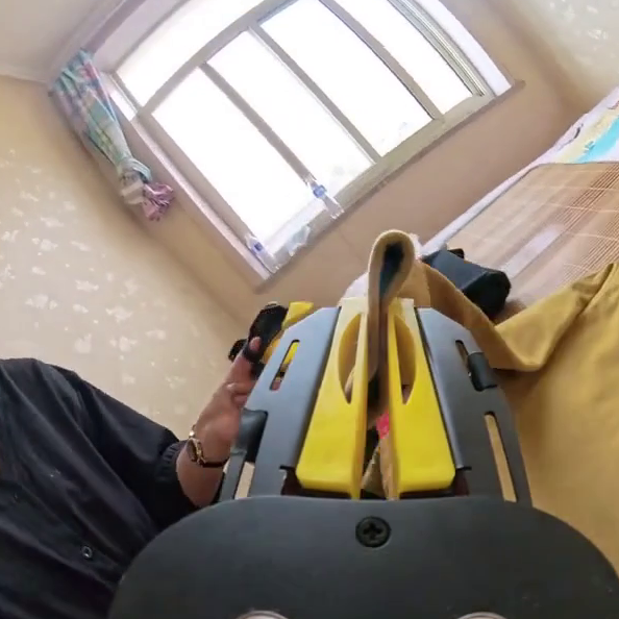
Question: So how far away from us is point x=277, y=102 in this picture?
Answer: 165.8 centimeters.

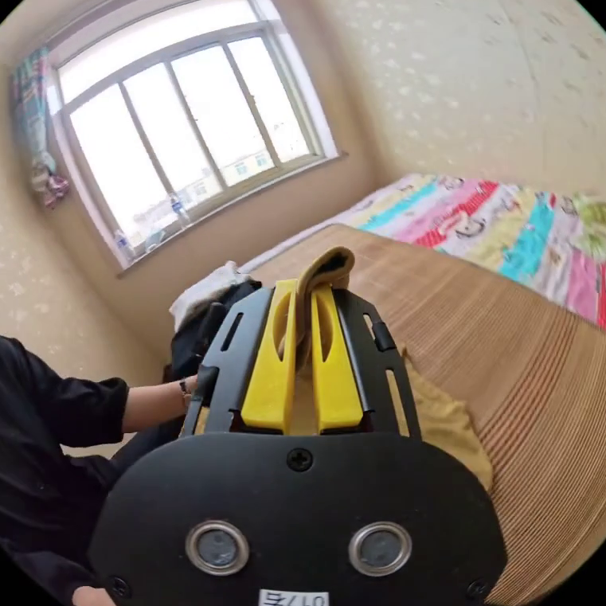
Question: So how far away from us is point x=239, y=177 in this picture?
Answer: 164.3 centimeters.

